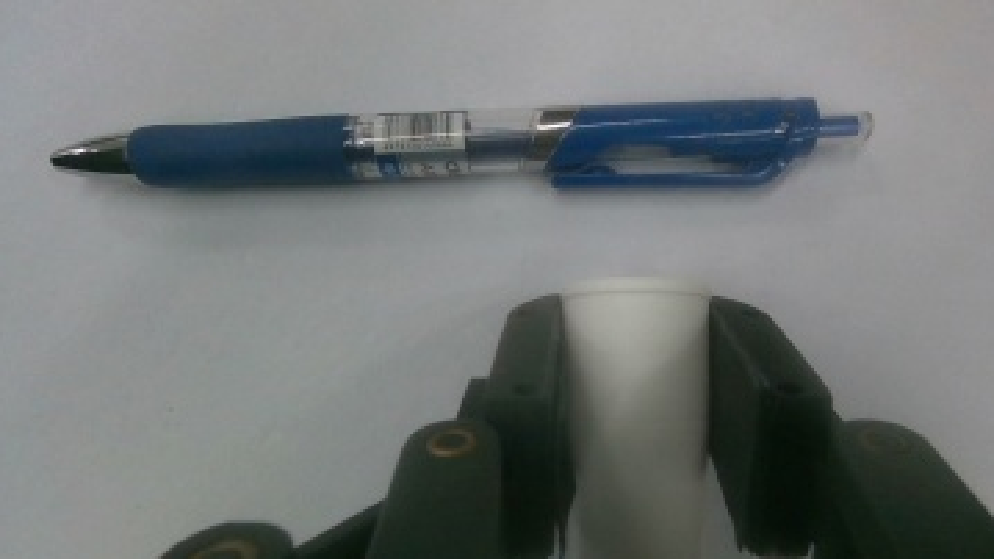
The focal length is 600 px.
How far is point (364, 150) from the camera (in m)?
0.11
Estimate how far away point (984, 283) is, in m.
0.12
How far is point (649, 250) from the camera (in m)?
0.12
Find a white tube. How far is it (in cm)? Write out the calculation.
Position in the image: (635, 316)
Edge pixels: (577, 459), (704, 459)
Apparent size = 704 − 577 = 127 px
Physical size ≈ 1.7 cm
Depth = focal length × physical size / apparent size = 600 × 1.7 / 127 = 8.0 cm
